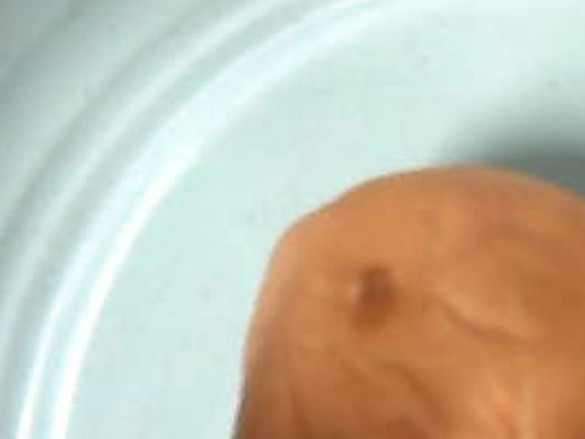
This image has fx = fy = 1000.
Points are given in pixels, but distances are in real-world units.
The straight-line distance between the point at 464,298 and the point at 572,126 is 45 millimeters.
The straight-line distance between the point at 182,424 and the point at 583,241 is 68 millimeters.
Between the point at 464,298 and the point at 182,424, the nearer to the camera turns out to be the point at 464,298.
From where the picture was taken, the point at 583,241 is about 96 millimeters away.
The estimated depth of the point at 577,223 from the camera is 98 millimeters.
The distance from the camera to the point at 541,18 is 127 millimeters.
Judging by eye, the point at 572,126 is 125 millimeters from the camera.
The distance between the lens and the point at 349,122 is 136 millimeters.
